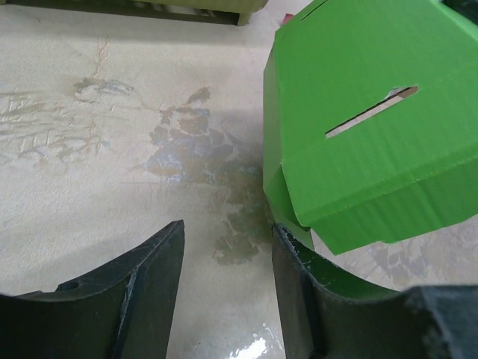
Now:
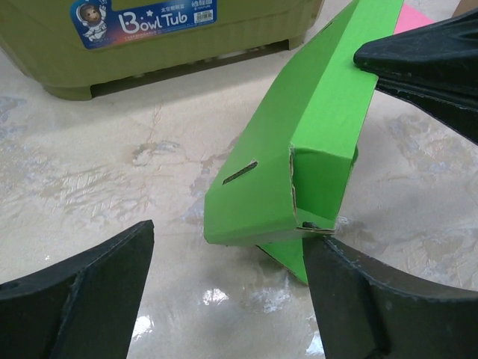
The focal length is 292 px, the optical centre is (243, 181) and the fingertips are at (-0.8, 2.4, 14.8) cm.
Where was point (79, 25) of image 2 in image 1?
out of view
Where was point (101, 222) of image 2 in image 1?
[36, 160]
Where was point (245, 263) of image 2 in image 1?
[214, 216]
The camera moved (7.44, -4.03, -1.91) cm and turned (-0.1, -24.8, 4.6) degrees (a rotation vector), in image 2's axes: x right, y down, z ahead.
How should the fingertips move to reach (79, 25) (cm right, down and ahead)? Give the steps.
In image 1: out of view, so can't triangulate
Depth: about 22.8 cm
Right of the camera: about -13.0 cm
Down from the camera: about -12.4 cm
From the fingertips = (right, down, depth) - fingertips = (-13.0, -12.4, 22.8) - (-0.8, 2.4, 14.8) = (-12.2, -14.8, 8.0) cm
Would the fingertips close on that exact spot? no
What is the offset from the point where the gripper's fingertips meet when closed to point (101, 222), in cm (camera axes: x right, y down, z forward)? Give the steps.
In image 1: (36, 160)
Lens distortion: small
Corrected for the turn = (36, 160) rotated by (0.1, 24.8, -4.6) degrees = (188, 172)
Shift in x = 188 - 101 = 87 px
Pixels from centre = 188 - 243 = -55 px
Depth = (focal length * move right - pixels from centre * move ahead) / shift = (292 * 7.44 - (-55) * (-1.91)) / 87 = (2172.48 - 105.05) / 87 = 2067.43 / 87 = 23.8 cm
Right of the camera = (x - centre x) * depth / focal length = (101 - 243) * 23.8 / 292 = -11.6 cm
Down from the camera = (y - centre y) * depth / focal length = (222 - 181) * 23.8 / 292 = 3.3 cm
From the fingertips = (right, down, depth) - fingertips = (-11.6, 3.3, 23.8) - (-0.8, 2.4, 14.8) = (-10.8, 0.9, 9.0) cm
Would the fingertips close on that exact spot? no
